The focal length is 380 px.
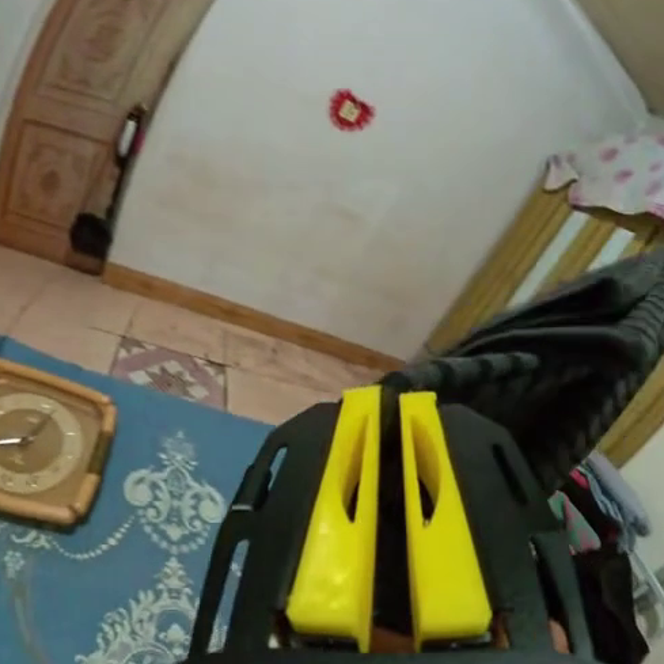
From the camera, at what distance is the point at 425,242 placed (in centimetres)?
291.9

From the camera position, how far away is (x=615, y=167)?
6.926ft

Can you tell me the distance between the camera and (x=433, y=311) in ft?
10.817

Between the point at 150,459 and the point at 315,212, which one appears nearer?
the point at 150,459

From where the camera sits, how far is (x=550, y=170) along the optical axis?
8.700 ft

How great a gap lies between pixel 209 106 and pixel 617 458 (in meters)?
3.277

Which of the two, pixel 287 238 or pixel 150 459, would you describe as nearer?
pixel 150 459

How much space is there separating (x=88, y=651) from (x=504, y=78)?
11.272 feet

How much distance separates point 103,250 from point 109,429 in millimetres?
2054

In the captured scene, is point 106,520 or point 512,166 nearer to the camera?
point 106,520

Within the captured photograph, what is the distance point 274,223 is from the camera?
2.641m

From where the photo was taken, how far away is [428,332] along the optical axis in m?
3.418

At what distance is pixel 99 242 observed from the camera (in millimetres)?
2409

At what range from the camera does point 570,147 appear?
8.568 ft

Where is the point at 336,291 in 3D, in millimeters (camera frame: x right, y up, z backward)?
(29, 321, -3013)

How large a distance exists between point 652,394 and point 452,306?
1.863m

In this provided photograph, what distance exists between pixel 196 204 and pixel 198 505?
2111 millimetres

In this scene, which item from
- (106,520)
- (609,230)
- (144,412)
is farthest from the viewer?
(609,230)

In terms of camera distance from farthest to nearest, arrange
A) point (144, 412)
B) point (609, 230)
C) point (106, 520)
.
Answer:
point (609, 230)
point (144, 412)
point (106, 520)

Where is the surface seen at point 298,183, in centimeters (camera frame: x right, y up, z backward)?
(-24.3, 99.9, -252.6)

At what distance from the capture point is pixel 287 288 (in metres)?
2.917

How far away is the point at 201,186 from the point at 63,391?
1873mm

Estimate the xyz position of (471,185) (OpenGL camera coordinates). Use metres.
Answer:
(1.021, 1.153, -2.717)
